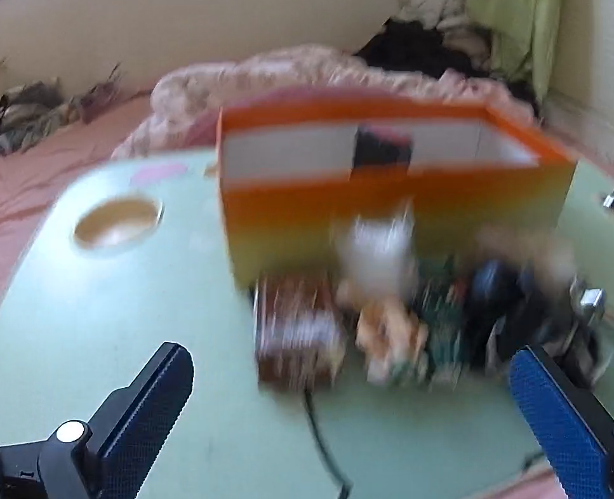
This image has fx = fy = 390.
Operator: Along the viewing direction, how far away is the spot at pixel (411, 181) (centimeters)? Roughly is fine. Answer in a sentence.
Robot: The depth of the spot at pixel (411, 181) is 19 centimeters.
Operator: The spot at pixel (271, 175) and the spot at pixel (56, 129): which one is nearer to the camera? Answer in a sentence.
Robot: Of the two, the spot at pixel (271, 175) and the spot at pixel (56, 129), the one nearest the camera is the spot at pixel (271, 175).
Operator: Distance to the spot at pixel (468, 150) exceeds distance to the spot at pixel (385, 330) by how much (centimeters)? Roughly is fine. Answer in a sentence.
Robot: Along the optical axis, the spot at pixel (468, 150) is offset behind the spot at pixel (385, 330) by 16 centimeters.
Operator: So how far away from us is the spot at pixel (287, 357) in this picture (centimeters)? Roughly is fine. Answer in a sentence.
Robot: Seen from the camera, the spot at pixel (287, 357) lies at a depth of 16 centimeters.
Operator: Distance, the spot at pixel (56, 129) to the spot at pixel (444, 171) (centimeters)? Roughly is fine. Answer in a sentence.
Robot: The real-world distance between the spot at pixel (56, 129) and the spot at pixel (444, 171) is approximately 132 centimeters.
